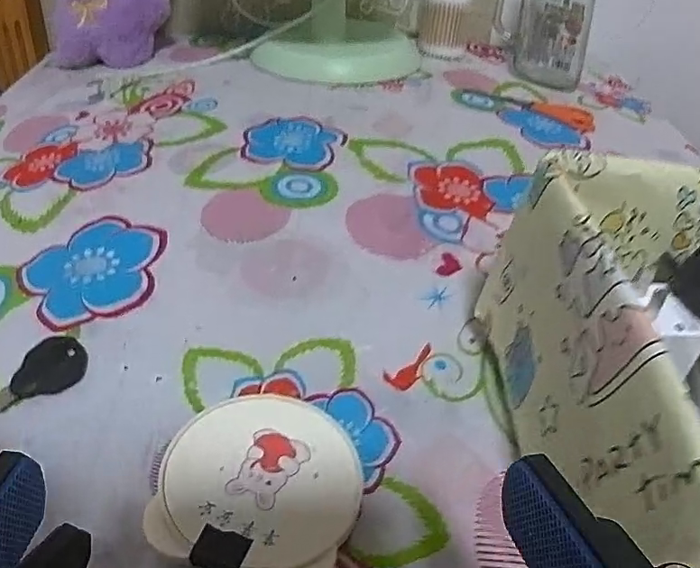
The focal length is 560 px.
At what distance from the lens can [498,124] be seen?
0.444 metres

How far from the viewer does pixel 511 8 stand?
1.974 feet

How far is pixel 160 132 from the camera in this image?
403 millimetres

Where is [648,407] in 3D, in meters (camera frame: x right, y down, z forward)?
(0.074, 0.029, 0.121)

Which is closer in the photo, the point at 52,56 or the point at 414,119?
the point at 414,119

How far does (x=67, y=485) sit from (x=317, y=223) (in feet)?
0.648

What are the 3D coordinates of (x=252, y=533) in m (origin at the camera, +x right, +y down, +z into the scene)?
(-0.031, 0.084, 0.171)

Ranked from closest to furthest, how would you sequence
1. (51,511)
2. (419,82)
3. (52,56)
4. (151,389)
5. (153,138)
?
(51,511), (151,389), (153,138), (419,82), (52,56)

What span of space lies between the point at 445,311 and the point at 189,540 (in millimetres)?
161

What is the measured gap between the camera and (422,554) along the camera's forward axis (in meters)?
0.178

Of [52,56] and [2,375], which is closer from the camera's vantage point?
[2,375]

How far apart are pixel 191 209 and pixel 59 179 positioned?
0.369 feet

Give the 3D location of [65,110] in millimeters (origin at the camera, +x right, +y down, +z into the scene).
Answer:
(-253, -161, 438)

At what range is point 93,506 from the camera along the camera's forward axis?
7.06 inches

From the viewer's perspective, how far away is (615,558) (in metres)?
0.075

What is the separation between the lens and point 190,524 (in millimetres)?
171

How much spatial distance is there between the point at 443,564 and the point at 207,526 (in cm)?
8.4

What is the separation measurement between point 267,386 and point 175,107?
0.308 metres

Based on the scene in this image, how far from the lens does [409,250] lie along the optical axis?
305mm

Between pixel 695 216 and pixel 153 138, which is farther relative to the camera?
pixel 153 138

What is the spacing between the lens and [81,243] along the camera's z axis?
0.969 ft

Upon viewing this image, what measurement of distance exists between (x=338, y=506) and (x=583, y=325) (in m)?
0.101

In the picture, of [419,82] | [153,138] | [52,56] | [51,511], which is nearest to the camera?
[51,511]
